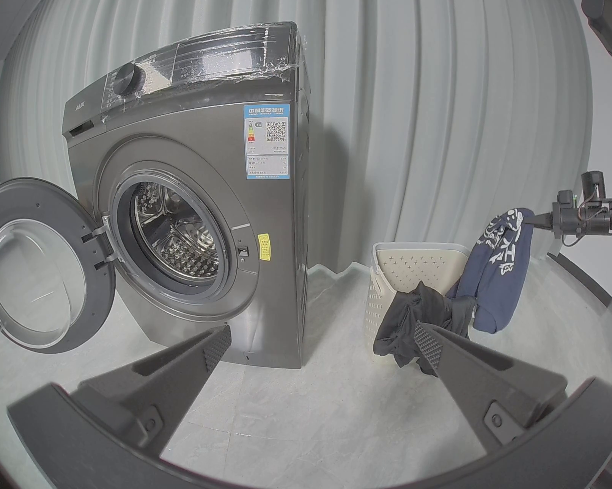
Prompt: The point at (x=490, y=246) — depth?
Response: 369 mm

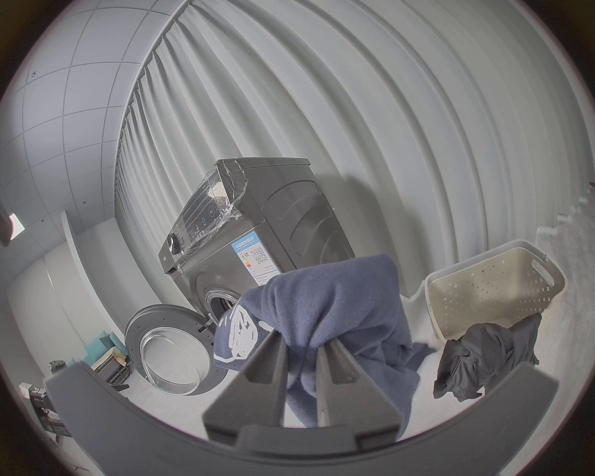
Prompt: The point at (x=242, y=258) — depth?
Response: 280 mm

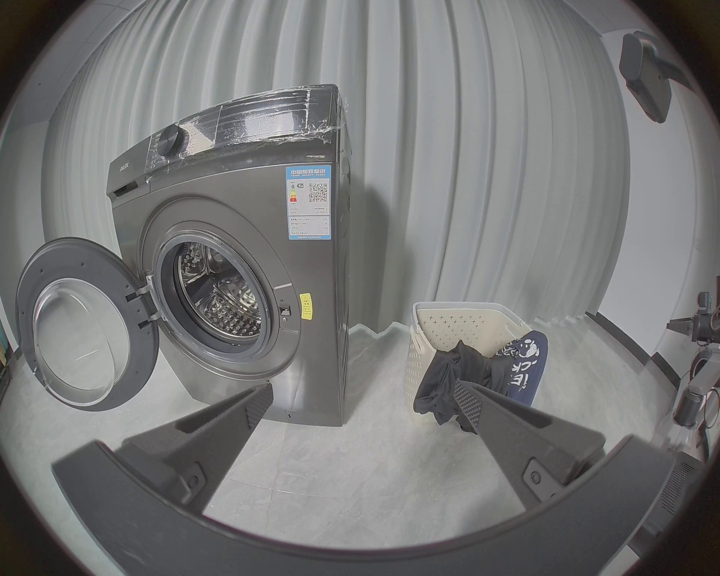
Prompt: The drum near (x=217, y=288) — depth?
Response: 662 mm

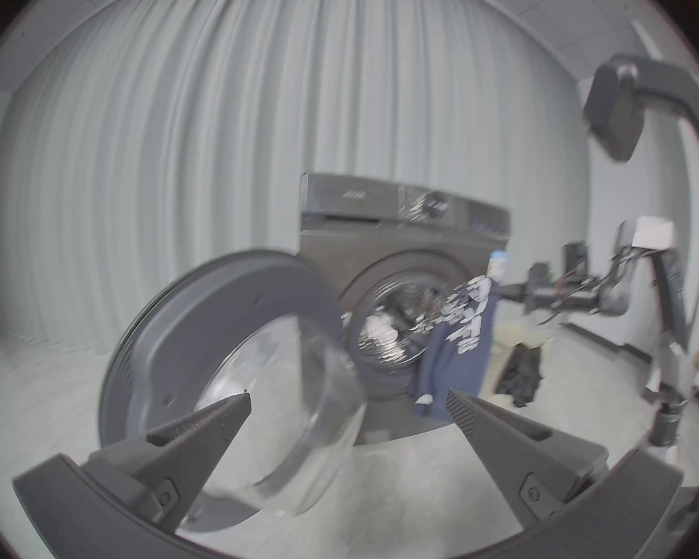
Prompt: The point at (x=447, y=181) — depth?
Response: 1000 mm

